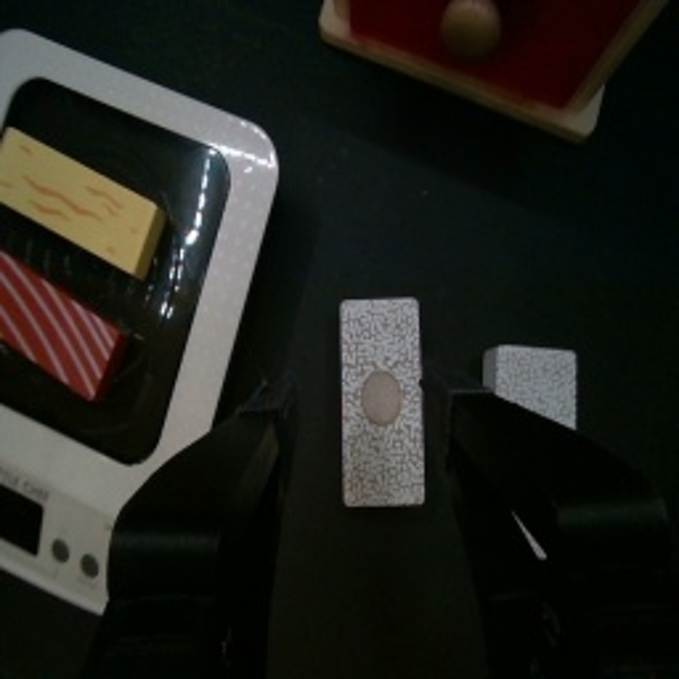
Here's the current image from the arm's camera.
- what's the real distance the desk at 293,160 to the egg block at 385,399
Tell me briefly.
- It comes to 11 centimetres.
- distance from the white tray at 234,293 to the red-topped box at 481,33? Tell me briefly.
- Roughly 13 centimetres.
- Is the egg block at 385,399 at a shallower depth than the spot at 468,186? (Y/N)
- Y
- closer one? the red-topped box at 481,33 / the desk at 293,160
Tell me briefly.
- Pretty sure it's the red-topped box.
- Is the spot at 462,224 in front of the white tray at 234,293, as seen from the camera? (Y/N)
- N
- Taking depth into account, what's the distance between the small white block at 539,380 and the spot at 144,420? Tell me briefly.
- 17 centimetres or so.
- For this image, determine the depth of the small white block at 539,380. Tell me briefly.
- It's about 18 centimetres away.
